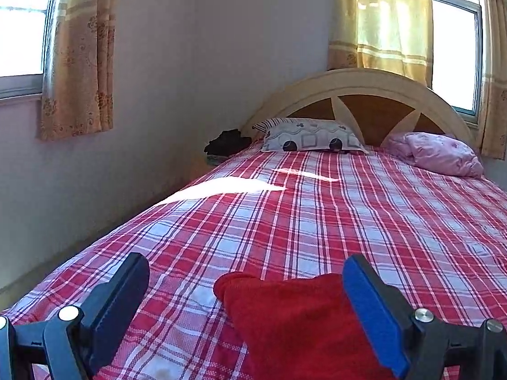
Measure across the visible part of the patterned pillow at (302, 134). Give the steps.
Real span ≈ 53.7 cm
Opposite edges: (263, 134), (355, 135)
Apparent span = √((355 - 263)² + (135 - 134)²) = 92 px
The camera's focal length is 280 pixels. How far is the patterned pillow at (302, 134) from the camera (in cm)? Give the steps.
Depth = focal length · real span / apparent span = 280 · 53.7 / 92 = 163.4 cm
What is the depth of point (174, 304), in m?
0.383
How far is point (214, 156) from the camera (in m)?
1.848
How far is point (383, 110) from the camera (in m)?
1.739
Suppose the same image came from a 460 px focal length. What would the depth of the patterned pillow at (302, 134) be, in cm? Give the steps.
Depth = focal length · real span / apparent span = 460 · 53.7 / 92 = 268.5 cm
